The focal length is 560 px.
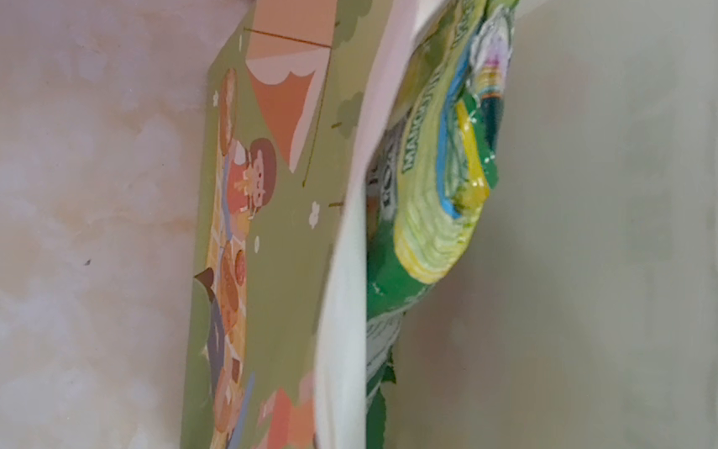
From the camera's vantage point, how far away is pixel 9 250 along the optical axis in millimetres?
264

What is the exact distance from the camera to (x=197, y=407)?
0.262 m

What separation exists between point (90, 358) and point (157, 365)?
3.2cm

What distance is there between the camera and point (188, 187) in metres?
0.301

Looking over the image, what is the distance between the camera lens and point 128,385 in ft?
0.923

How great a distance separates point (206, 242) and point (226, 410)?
3.95 inches

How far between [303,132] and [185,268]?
180 millimetres

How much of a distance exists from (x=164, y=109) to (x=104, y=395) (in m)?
0.141

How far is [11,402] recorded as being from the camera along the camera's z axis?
26.0cm

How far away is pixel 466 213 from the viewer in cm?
11.7

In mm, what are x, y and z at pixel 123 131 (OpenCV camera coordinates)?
(-124, -46, 289)

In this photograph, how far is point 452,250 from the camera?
0.122 m

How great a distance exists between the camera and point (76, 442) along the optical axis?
270mm

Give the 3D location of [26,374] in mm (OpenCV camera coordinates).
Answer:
(-159, 67, 263)

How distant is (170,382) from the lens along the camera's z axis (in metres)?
0.290

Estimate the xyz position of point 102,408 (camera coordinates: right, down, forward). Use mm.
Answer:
(-128, 85, 275)
